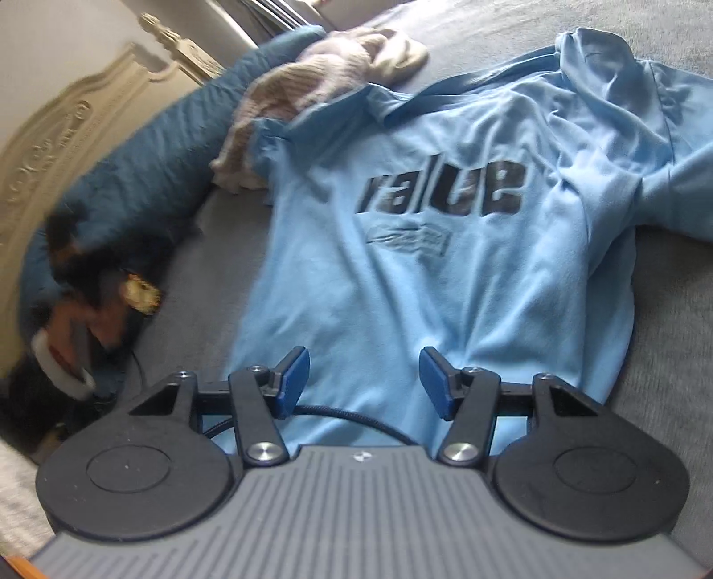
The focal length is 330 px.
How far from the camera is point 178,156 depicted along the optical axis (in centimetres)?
71.5

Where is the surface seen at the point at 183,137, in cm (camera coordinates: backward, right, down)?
(-73.7, -47.8, -36.7)

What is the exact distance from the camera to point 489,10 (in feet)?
1.253

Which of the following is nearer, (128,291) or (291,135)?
(291,135)

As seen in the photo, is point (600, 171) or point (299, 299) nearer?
point (600, 171)

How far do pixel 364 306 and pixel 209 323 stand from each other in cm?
28.1

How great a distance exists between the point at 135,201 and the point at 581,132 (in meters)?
0.874

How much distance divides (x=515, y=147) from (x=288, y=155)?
319 millimetres

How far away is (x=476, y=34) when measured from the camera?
0.360 metres

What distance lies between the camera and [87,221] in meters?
0.677

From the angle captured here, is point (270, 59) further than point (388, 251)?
Yes

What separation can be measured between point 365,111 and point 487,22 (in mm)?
265

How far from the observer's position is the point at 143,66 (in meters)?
1.017

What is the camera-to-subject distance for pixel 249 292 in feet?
1.248

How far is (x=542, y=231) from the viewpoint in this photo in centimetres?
17.1

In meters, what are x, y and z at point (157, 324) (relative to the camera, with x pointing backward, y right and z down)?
(-0.597, -0.431, 0.105)

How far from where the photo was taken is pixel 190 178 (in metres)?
0.733

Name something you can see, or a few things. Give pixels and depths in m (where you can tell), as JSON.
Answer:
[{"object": "beige knit sweater", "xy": [312, 76], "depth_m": 0.446}, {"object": "light blue t-shirt", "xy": [450, 276], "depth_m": 0.205}, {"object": "grey bed", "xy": [678, 339]}, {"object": "blue pillow", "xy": [147, 156], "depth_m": 0.718}]
